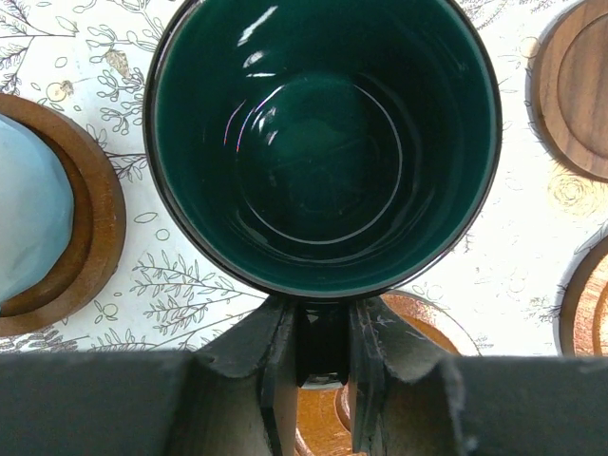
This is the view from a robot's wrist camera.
For this image, determine the depth of the dark green cup at (322, 142). [centimeters] A rough figure will do.
=> 14 cm.
Which is nearer to the camera, would you say: the spot at pixel (349, 184) or the spot at pixel (523, 74)?
=> The spot at pixel (349, 184).
Pick the farther one: the spot at pixel (543, 220) or the spot at pixel (215, 184).
=> The spot at pixel (543, 220).
Estimate the camera's range to the spot at pixel (6, 315). [centimeters] A rough figure will do.
=> 20 cm.
